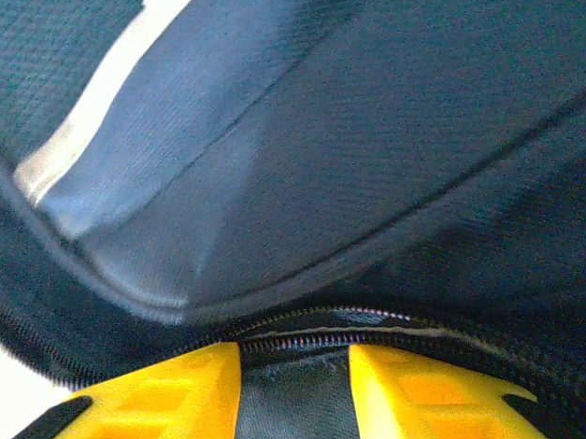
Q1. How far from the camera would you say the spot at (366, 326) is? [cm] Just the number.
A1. 9

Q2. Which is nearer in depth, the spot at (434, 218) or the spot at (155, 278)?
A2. spot at (434, 218)

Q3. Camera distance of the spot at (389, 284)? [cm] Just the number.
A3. 9

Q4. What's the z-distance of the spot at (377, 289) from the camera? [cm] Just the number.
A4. 9

